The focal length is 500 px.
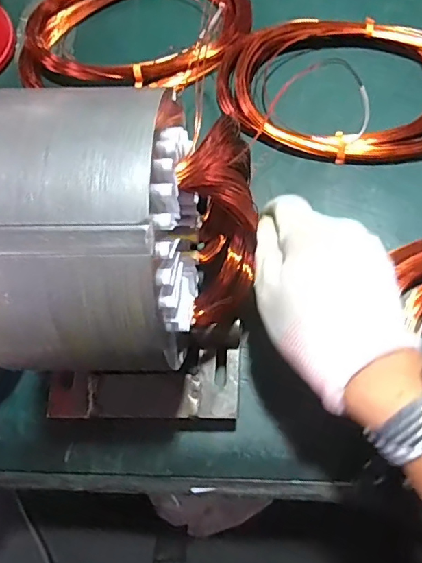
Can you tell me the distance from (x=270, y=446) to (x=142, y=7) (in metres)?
0.435

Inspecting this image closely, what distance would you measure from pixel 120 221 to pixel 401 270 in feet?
0.803

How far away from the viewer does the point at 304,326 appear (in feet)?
0.880

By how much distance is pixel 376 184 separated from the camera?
0.420 metres

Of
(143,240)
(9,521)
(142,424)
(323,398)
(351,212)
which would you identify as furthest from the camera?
(9,521)

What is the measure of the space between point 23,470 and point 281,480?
187 millimetres

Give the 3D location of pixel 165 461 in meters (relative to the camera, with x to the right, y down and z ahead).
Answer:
(-0.032, 0.130, 0.370)

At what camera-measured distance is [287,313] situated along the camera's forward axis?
0.274 m

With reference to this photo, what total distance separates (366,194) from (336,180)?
0.029m

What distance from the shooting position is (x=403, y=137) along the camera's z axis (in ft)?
1.379

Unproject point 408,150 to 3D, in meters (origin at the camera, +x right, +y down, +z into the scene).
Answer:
(0.173, -0.114, 0.419)

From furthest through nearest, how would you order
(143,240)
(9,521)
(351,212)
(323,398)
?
1. (9,521)
2. (351,212)
3. (323,398)
4. (143,240)

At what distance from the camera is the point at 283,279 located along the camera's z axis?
0.910 ft

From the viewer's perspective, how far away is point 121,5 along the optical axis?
1.649ft

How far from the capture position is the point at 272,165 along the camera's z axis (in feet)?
1.384

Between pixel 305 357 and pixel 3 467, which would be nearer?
pixel 305 357

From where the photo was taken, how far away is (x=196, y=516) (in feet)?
3.434

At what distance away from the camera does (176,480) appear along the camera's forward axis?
37.0 cm

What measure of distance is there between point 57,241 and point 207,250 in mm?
136

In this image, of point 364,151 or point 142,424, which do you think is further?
point 364,151

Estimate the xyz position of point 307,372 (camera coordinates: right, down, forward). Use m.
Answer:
(0.052, 0.049, 0.266)

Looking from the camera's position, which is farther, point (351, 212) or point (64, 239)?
point (351, 212)

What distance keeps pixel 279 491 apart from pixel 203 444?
0.064 m
